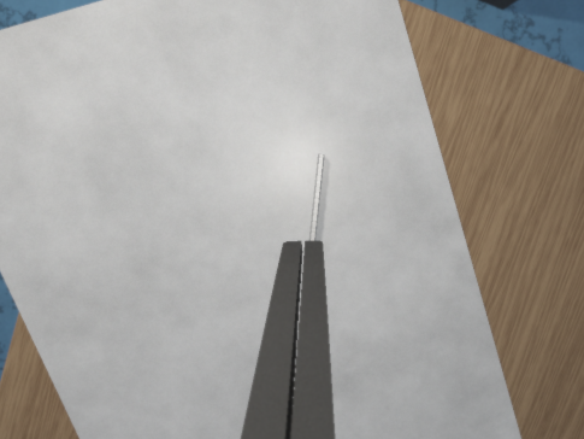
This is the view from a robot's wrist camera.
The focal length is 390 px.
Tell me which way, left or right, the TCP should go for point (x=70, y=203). left
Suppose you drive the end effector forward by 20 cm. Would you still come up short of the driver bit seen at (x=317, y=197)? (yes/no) no
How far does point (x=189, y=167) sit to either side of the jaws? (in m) left by 0.085 m
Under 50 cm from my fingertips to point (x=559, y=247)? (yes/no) yes
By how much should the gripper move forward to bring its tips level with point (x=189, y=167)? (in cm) 13.5 cm
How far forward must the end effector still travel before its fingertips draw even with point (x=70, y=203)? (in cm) 11.8 cm
